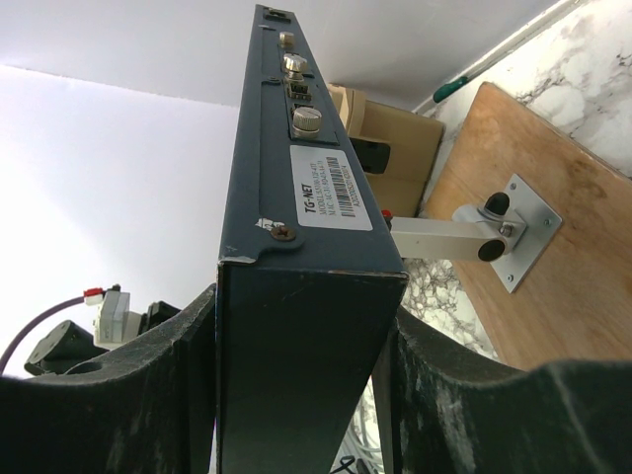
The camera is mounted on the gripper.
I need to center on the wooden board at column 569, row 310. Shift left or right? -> Right.
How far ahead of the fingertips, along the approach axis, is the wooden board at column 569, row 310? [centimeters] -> 9.3 cm.
